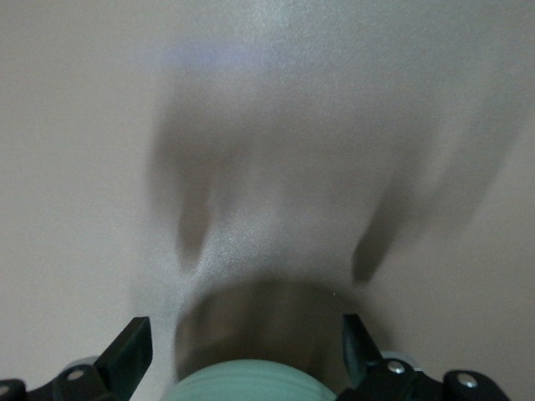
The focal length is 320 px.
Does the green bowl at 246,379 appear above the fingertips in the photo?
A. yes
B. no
B. no
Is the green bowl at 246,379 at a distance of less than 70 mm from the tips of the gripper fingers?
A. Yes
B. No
A. Yes
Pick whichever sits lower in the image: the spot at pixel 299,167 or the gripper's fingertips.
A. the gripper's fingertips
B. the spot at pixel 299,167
A. the gripper's fingertips
